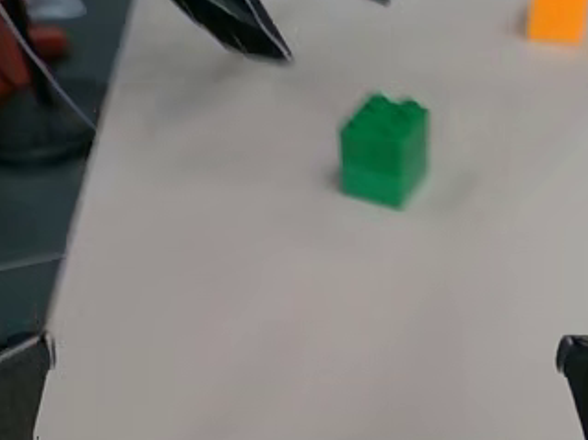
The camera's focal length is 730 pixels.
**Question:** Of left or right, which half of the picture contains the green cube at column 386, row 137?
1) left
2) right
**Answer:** 2

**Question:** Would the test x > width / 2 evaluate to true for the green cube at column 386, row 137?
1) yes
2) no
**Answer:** 1

